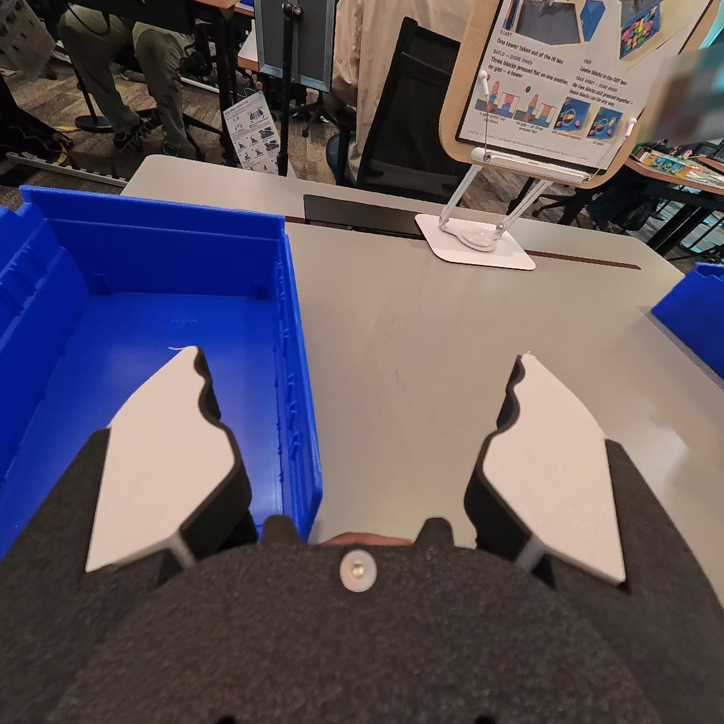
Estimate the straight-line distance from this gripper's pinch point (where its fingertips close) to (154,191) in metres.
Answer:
0.53

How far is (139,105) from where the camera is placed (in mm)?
2507

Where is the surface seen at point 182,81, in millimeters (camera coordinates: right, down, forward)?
(-1798, -2815, 3046)

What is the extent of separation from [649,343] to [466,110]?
0.48 metres

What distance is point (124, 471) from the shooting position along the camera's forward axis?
6.8 centimetres

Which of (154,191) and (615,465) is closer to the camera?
(615,465)

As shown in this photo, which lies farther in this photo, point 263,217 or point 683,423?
point 683,423

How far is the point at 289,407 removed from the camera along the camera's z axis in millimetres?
214

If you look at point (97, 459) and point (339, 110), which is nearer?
point (97, 459)

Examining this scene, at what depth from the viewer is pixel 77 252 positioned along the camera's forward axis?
11.55 inches

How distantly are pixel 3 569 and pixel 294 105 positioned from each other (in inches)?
165.18

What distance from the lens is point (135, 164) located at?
194.2cm

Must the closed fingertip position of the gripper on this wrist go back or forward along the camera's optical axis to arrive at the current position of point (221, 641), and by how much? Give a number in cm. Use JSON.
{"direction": "back", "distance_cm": 10.2}

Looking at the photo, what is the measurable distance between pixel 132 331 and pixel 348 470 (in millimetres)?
255

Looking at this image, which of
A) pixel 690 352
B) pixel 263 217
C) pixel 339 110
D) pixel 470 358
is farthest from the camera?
pixel 339 110

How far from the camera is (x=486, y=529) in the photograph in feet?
0.23

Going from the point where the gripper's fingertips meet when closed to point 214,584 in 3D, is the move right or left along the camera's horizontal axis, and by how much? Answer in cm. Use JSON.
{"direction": "left", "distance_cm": 2.2}

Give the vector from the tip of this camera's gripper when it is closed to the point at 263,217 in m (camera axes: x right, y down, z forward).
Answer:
(-0.100, -0.137, 0.166)

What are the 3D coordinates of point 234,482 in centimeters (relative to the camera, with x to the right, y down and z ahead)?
(-2.8, 2.7, 6.8)

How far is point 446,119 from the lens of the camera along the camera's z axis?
1.367ft

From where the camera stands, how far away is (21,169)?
1645mm

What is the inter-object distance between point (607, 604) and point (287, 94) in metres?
1.28

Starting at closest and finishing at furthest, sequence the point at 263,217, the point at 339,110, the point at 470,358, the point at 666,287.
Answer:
the point at 263,217
the point at 470,358
the point at 666,287
the point at 339,110

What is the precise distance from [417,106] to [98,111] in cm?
270.0

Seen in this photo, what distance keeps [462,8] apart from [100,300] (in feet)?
4.47

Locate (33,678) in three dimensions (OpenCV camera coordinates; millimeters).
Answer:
(-45, 43, 41)

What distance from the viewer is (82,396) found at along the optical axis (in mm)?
255
